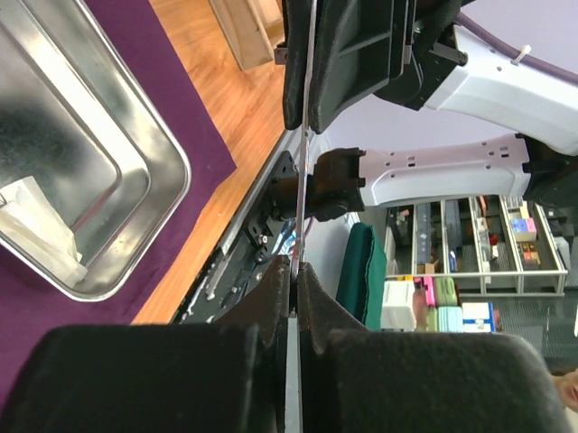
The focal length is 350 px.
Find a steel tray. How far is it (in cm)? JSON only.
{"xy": [81, 128], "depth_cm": 28.0}
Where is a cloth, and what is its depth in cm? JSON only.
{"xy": [32, 307], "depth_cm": 23.2}
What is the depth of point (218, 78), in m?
0.458
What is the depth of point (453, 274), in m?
4.341
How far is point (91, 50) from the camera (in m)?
0.264
